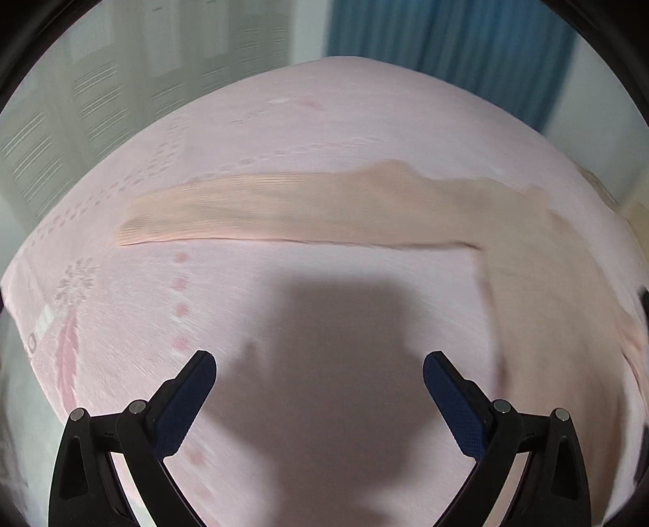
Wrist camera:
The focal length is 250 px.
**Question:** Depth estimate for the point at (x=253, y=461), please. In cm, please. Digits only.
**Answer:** 10.6

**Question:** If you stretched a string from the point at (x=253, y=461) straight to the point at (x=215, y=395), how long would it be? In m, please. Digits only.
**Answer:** 0.047

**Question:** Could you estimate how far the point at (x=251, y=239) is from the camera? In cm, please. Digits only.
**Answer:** 20.5

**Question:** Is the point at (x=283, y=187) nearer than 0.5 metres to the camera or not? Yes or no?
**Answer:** yes

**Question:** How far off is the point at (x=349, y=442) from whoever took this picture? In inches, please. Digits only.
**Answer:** 4.7

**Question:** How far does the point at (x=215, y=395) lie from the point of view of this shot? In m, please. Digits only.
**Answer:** 0.129

